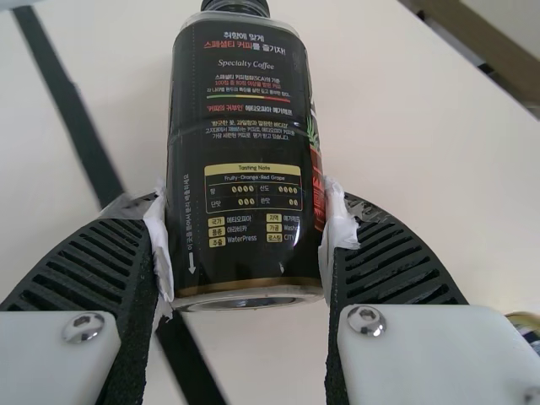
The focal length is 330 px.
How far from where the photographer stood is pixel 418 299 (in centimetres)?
7.5

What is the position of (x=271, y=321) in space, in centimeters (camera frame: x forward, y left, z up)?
(18.9, 0.0, -6.8)

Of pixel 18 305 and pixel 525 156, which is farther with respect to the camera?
pixel 525 156

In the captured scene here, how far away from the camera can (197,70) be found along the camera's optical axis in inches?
4.27

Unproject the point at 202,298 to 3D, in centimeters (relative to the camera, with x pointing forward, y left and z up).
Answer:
(9.4, 1.9, -2.7)

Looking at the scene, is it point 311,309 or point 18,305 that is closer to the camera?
point 18,305

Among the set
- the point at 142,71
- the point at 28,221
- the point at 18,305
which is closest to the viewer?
the point at 18,305

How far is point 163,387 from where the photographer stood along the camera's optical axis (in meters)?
0.173

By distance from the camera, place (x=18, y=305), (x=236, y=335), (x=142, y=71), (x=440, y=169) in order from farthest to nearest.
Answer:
(x=142, y=71) > (x=440, y=169) > (x=236, y=335) > (x=18, y=305)

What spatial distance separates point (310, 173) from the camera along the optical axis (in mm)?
107

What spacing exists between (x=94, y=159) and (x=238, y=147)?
0.169 m

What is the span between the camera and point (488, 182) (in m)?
0.232

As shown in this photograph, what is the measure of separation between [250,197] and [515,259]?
0.657 feet

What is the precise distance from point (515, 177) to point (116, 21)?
1.130 feet

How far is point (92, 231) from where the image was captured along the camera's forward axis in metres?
0.092

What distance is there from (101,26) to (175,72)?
0.229 metres

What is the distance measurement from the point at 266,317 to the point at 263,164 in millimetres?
117

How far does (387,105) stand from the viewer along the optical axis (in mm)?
259

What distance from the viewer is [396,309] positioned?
2.54 inches

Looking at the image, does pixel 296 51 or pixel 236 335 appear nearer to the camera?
pixel 296 51

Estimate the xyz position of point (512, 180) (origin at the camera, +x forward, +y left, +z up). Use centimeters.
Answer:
(23.3, -17.2, 1.5)

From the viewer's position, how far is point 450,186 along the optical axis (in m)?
0.230

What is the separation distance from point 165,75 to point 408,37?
21.4 centimetres
